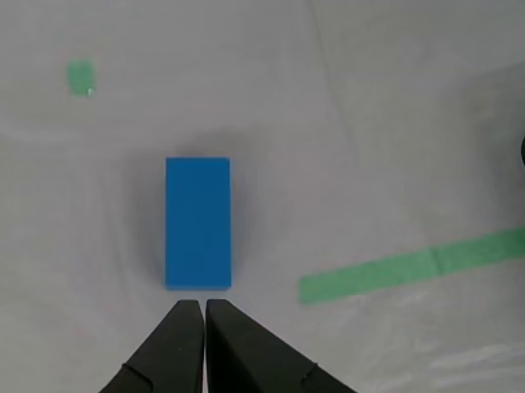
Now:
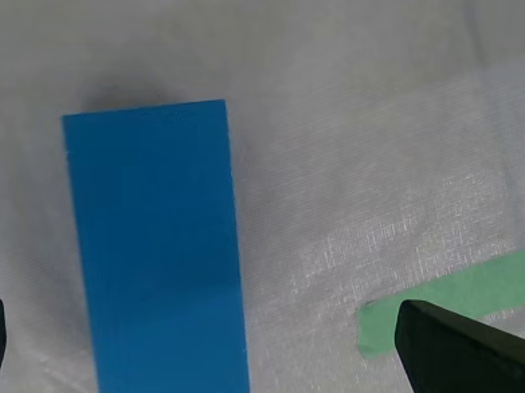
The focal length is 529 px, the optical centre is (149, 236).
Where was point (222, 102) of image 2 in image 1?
[227, 159]
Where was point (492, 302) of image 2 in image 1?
[371, 283]
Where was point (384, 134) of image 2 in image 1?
[312, 194]
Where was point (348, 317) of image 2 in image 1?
[292, 280]
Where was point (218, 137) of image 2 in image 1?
[227, 172]
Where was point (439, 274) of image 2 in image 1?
[341, 264]
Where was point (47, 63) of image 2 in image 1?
[160, 149]
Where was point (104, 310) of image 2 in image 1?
[173, 235]
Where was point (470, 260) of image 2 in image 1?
[358, 260]
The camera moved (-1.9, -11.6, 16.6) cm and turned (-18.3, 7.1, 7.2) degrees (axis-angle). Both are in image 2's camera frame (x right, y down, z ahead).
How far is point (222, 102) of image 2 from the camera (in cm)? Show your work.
Same point in image 1: (227, 159)
Lens distortion: small
With the camera's turn undone = (227, 159) rotated by (18.3, -7.1, -7.2) degrees = (143, -33)
Parallax in y = -33 - 102 = -135 px
Pixels from centre = -33 - 236 = -269 px
Depth = (focal length * move down - pixels from centre * move ahead) / parallax = (529 * (-11.6) - (-269) * 16.6) / (-135) = (-6136.4 - (-4465.4)) / (-135) = -1671 / (-135) = 12.4 cm
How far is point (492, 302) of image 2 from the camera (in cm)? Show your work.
Same point in image 1: (371, 283)
Lens distortion: small
With the camera's turn undone = (371, 283) rotated by (18.3, -7.1, -7.2) degrees = (296, 89)
Parallax in y = 89 - 302 = -213 px
Pixels from centre = 89 - 236 = -147 px
Depth = (focal length * move down - pixels from centre * move ahead) / parallax = (529 * (-11.6) - (-147) * 16.6) / (-213) = (-6136.4 - (-2440.2)) / (-213) = -3696.2 / (-213) = 17.4 cm
